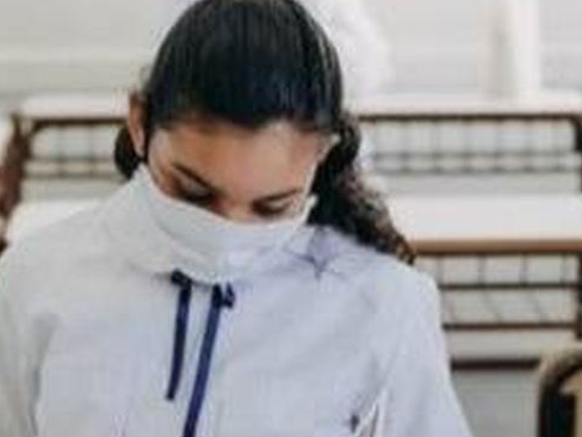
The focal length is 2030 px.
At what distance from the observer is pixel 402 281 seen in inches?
70.8

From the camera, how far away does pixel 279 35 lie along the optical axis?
1.64 meters

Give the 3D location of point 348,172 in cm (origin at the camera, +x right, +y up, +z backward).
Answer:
(5, 4, -180)

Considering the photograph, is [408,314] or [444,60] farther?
[444,60]

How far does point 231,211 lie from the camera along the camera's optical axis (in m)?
1.66

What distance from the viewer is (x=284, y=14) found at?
1.66 m

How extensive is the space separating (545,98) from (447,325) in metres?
1.17

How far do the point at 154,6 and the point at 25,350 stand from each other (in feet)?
9.87

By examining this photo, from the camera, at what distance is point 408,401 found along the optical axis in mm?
1762

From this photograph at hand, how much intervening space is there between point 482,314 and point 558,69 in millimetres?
607

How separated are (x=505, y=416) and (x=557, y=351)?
238 centimetres

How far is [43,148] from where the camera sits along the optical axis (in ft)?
15.5

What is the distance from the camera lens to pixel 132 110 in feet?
5.57

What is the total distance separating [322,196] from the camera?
5.86 feet

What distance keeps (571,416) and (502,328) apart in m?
1.06

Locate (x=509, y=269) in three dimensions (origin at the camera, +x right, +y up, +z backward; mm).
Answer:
(521, -121, -4828)

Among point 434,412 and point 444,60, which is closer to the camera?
point 434,412

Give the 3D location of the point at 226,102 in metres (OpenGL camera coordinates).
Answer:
(-0.05, 0.09, -1.61)

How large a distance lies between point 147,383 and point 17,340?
133mm

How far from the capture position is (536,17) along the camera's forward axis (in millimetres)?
4334
